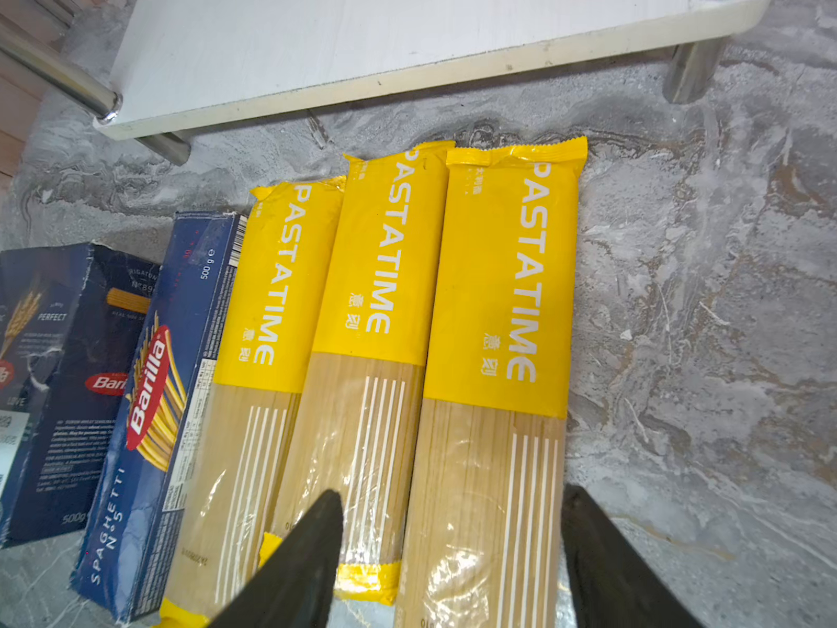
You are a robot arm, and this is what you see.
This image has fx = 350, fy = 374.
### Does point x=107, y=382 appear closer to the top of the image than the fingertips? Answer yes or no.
Yes.

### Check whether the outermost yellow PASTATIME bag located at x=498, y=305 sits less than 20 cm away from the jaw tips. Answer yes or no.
Yes.

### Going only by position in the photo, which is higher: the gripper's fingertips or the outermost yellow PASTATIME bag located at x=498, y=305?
The outermost yellow PASTATIME bag located at x=498, y=305.

